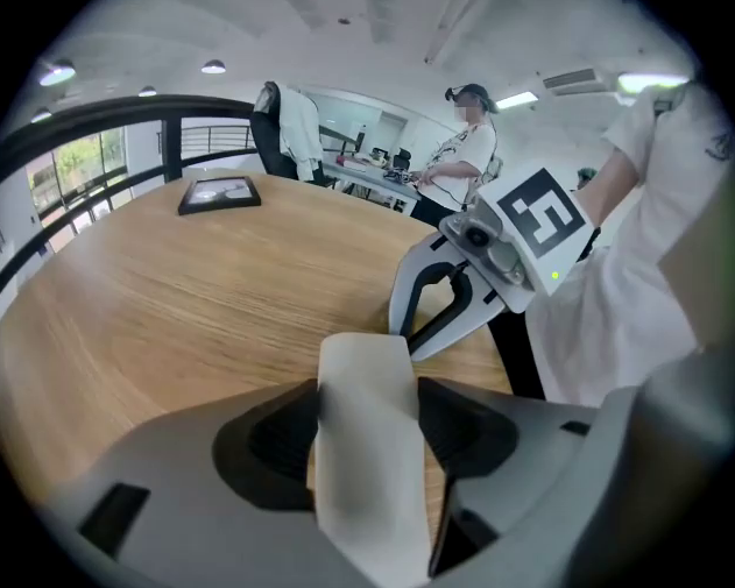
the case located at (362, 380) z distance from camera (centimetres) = 10
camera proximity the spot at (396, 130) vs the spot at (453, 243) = spot at (453, 243)
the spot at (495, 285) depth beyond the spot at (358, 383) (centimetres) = 3
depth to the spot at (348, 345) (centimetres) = 11
